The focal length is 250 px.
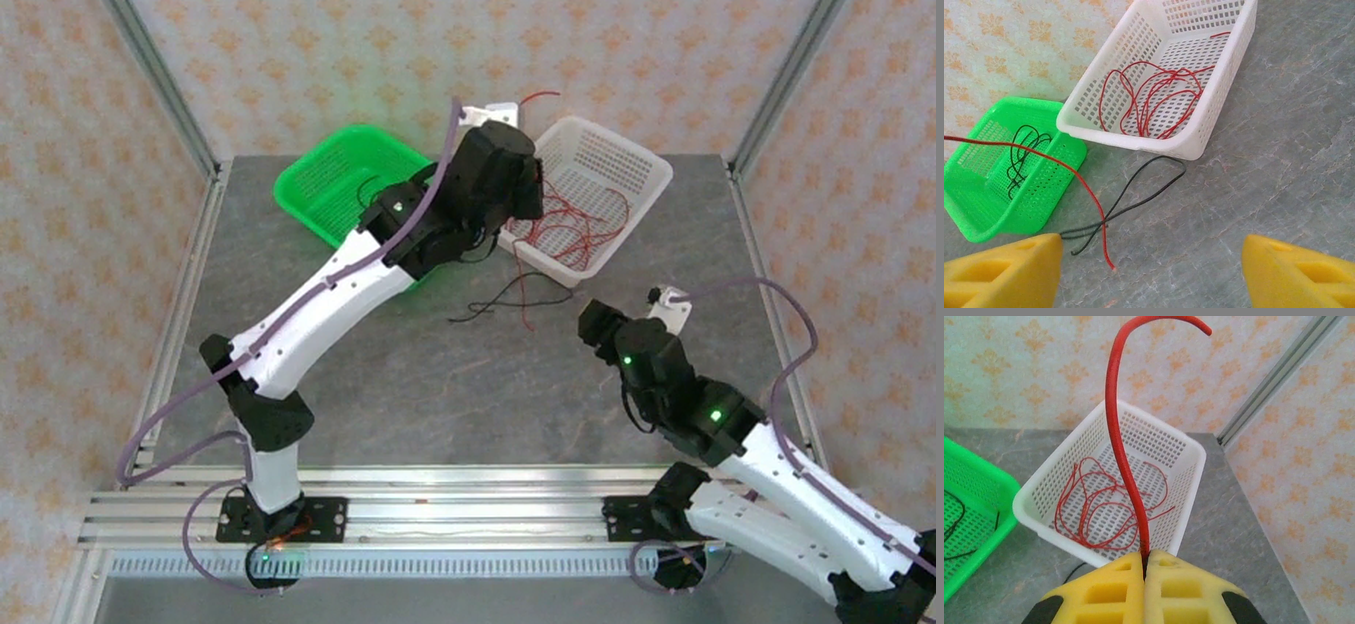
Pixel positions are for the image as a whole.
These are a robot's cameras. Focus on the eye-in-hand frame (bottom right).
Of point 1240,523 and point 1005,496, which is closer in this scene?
point 1005,496

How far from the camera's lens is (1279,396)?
654mm

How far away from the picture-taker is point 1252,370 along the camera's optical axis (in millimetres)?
626

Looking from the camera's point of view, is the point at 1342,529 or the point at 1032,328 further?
the point at 1342,529

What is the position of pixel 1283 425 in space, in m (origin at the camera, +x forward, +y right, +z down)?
(0.649, 0.354, -0.117)

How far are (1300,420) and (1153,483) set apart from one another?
0.386 meters

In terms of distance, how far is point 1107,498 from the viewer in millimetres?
539

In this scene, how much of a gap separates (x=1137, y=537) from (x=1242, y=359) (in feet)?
1.548

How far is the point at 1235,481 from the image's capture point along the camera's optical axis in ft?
2.335

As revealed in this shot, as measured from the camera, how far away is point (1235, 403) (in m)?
0.718

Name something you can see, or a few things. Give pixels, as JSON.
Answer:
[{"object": "thin red cable", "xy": [1118, 443]}]

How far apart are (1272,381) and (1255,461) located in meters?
0.224

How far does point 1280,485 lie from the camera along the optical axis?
26.18 inches

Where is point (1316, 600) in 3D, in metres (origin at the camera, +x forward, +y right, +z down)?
(0.589, 0.401, 0.306)

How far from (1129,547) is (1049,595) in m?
0.447

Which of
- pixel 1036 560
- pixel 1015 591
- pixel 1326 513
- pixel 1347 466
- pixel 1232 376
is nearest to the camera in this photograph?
pixel 1015 591

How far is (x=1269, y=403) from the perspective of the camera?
682 mm

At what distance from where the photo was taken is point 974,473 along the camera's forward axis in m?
0.408
